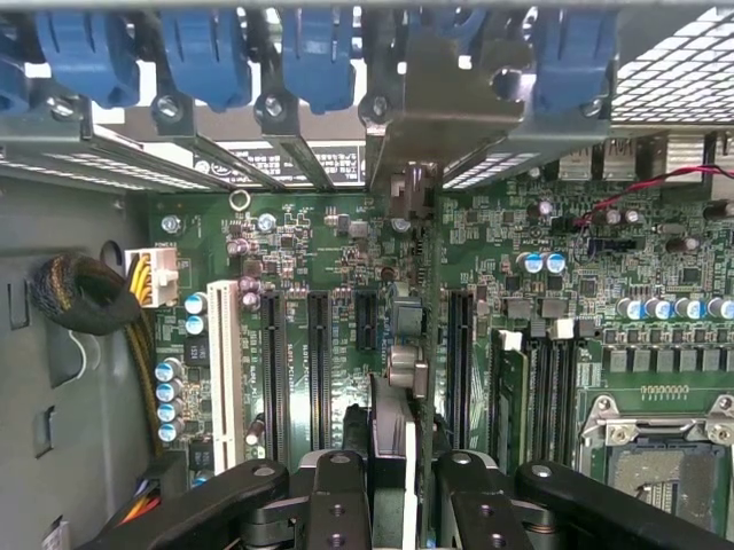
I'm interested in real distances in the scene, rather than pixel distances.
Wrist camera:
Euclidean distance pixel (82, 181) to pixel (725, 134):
22 cm
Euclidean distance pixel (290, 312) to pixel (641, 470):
18 cm
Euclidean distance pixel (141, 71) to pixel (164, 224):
12 cm
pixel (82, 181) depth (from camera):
14 cm
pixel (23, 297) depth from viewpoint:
14 cm
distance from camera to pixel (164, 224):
19 cm
